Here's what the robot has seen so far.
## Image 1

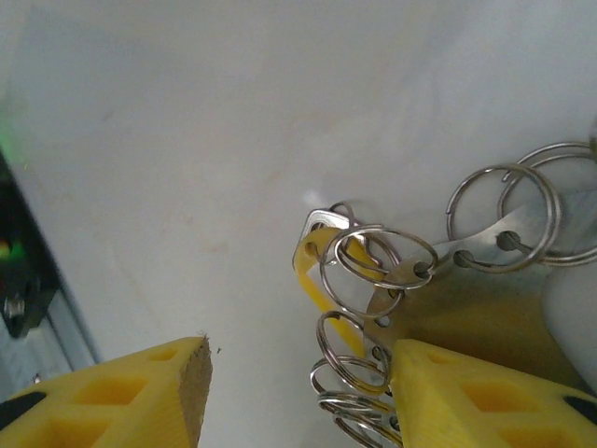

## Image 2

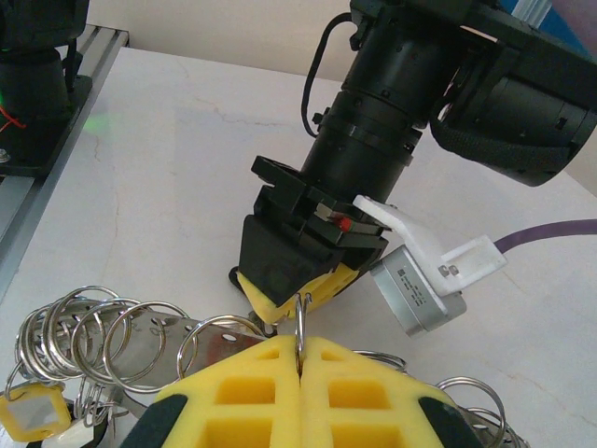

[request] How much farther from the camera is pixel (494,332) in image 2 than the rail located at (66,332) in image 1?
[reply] 9.2 centimetres
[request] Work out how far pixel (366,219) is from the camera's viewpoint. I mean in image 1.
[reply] 9.9 centimetres
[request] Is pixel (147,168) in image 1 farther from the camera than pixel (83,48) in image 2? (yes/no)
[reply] No
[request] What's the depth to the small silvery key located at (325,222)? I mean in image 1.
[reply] 10.4 centimetres
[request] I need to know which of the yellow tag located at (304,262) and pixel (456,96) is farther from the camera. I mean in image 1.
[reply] The yellow tag located at (304,262)
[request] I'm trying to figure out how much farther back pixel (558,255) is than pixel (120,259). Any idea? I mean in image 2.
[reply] 14.1 centimetres
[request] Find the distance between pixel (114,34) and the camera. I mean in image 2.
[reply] 58.8 centimetres
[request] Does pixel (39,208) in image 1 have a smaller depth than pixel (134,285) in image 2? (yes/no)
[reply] Yes
